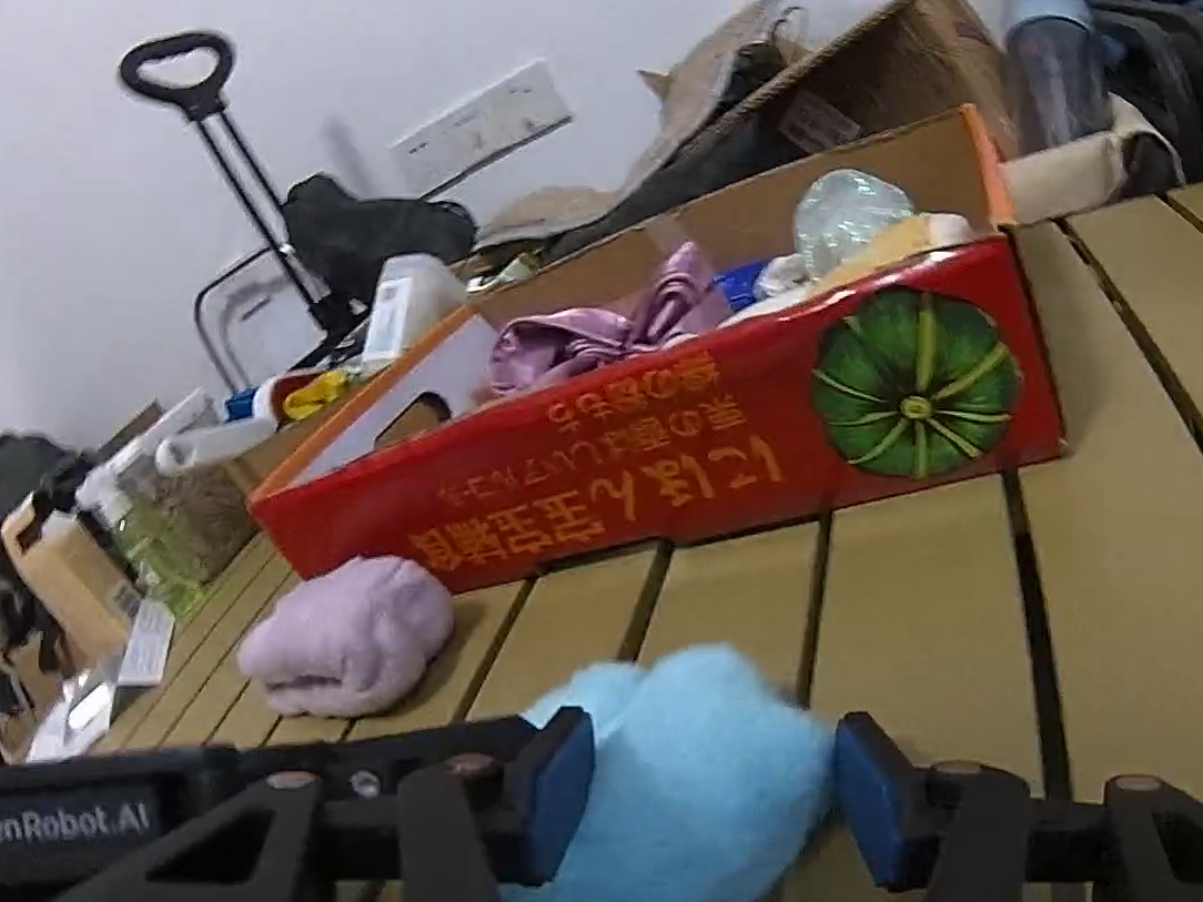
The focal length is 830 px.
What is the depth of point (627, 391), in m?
0.241
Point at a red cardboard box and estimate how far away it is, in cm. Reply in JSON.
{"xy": [908, 378], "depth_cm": 21.8}
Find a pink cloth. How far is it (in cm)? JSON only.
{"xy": [568, 343], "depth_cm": 35.3}
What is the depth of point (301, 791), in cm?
8.6
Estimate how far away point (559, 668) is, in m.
0.251
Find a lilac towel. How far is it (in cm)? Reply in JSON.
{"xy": [353, 638], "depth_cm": 25.2}
